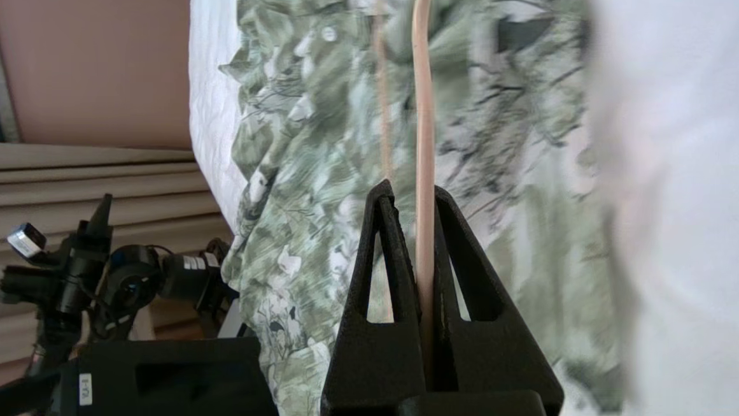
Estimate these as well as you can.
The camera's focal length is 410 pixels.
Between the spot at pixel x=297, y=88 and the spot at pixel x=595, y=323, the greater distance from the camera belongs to the spot at pixel x=297, y=88.
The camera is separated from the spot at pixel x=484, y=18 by 178 millimetres.
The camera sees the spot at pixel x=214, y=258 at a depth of 817 millimetres.
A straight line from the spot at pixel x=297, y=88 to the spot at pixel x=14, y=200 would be 1427 millimetres long.
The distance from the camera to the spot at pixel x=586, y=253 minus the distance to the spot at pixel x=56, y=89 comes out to -1290 millimetres.
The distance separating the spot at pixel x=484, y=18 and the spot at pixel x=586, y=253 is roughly 109 millimetres.
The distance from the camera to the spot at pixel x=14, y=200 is 1336 millimetres.
